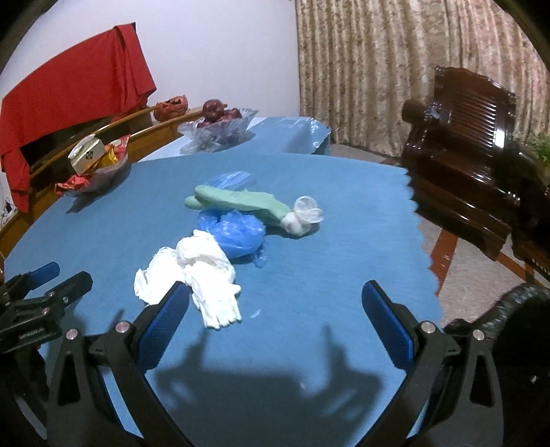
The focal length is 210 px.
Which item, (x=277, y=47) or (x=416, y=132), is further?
(x=277, y=47)

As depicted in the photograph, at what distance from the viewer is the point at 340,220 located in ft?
0.90

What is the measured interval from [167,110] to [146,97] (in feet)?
0.61

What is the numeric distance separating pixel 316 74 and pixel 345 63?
1.301 feet

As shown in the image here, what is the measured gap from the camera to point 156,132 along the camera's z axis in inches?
41.67

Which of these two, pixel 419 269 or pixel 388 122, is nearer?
pixel 419 269

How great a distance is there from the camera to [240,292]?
7.93 inches

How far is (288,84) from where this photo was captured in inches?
77.75

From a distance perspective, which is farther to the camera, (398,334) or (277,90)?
(277,90)

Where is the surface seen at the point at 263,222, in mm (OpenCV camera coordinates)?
(-15, -4, 247)

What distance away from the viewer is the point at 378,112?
1623 mm

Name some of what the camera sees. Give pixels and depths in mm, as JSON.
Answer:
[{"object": "scrunched blue plastic bag", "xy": [234, 232], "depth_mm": 213}]

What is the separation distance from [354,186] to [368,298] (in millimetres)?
270

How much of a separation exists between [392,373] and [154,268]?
0.813 ft

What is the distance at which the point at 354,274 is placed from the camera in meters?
0.21

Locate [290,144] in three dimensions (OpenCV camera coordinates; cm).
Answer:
(4.1, -23.7, 59.1)

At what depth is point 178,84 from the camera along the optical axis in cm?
126.4

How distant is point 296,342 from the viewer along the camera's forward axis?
0.512ft
